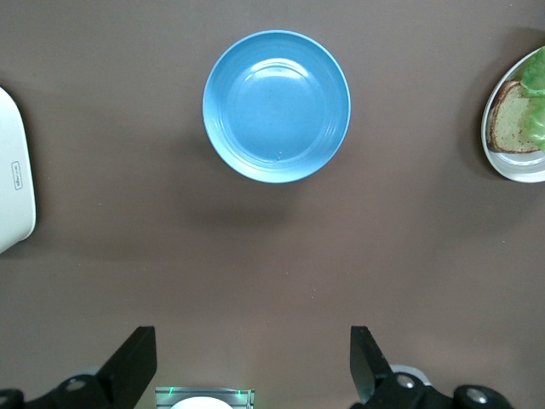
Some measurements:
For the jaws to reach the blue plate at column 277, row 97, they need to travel 12 mm to the right, 189 mm up and 309 mm forward.
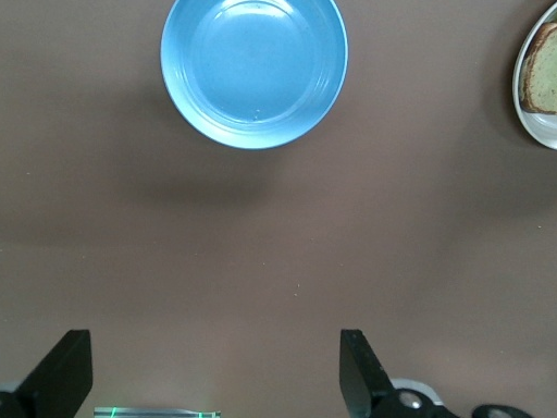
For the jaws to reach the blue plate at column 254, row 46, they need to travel 21 mm to the right, 181 mm up and 315 mm forward.
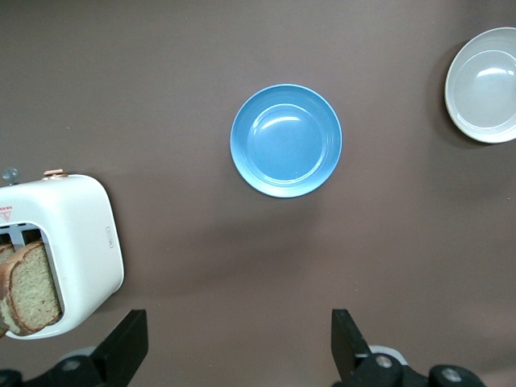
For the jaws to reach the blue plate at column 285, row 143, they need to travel 55 mm to the right, 125 mm up and 422 mm forward.
